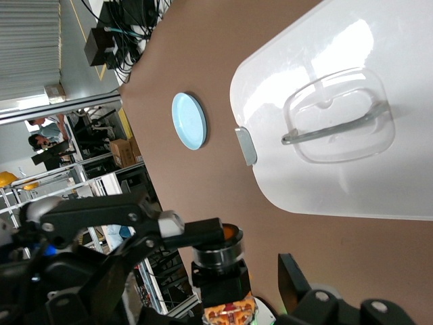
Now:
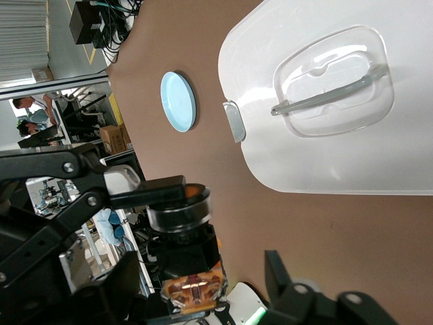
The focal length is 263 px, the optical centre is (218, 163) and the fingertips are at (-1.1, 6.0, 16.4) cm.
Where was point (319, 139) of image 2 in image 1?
[327, 166]
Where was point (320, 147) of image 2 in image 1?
[328, 173]
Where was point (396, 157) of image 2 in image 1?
[399, 184]
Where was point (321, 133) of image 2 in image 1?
[329, 159]
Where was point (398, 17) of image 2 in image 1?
[395, 62]
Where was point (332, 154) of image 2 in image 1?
[339, 179]
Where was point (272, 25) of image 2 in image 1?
[280, 61]
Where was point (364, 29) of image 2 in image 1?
[365, 70]
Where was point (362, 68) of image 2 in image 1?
[365, 104]
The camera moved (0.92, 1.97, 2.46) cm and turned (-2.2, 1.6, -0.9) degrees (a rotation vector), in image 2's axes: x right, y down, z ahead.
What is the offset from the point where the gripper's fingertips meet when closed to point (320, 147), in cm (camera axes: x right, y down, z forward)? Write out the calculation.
Same point in image 1: (328, 173)
Lens distortion: small
Corrected for the turn = (328, 173) rotated by (2.2, -1.6, 0.9) degrees = (319, 164)
Parallax in y = 164 − 147 = 17 px
Pixels from centre = 164 − 163 = 1 px
Depth = (focal length × move down − pixels from centre × move ahead) / parallax = (263 × 1.97 − 1 × 2.46) / 17 = (518.11 − 2.46) / 17 = 515.65 / 17 = 30.3 cm
Right of the camera = (x − centre x) × depth / focal length = (320 − 218) × 30.3 / 263 = 11.8 cm
Down from the camera = (y − centre y) × depth / focal length = (147 − 163) × 30.3 / 263 = -1.8 cm
Offset = (right, down, depth) − fingertips = (11.8, -1.8, 30.3) − (-1.1, 6.0, 16.4) = (12.9, -7.8, 13.9) cm
Would closing now pinch that exact spot? no
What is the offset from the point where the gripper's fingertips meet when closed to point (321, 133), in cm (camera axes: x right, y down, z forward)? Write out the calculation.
Same point in image 1: (329, 159)
Lens distortion: small
Corrected for the turn = (329, 159) rotated by (2.2, -1.6, 0.9) degrees = (321, 151)
Parallax in y = 151 − 133 = 18 px
Pixels from centre = 151 − 163 = -12 px
Depth = (focal length × move down − pixels from centre × move ahead) / parallax = (263 × 1.97 − (-12) × 2.46) / 18 = (518.11 − (-29.52)) / 18 = 547.63 / 18 = 30.4 cm
Right of the camera ≈ 12.1 cm
Down from the camera ≈ -3.6 cm
Offset = (right, down, depth) − fingertips = (12.1, -3.6, 30.4) − (-1.1, 6.0, 16.4) = (13.2, -9.6, 14.0) cm
Would closing now pinch that exact spot? no
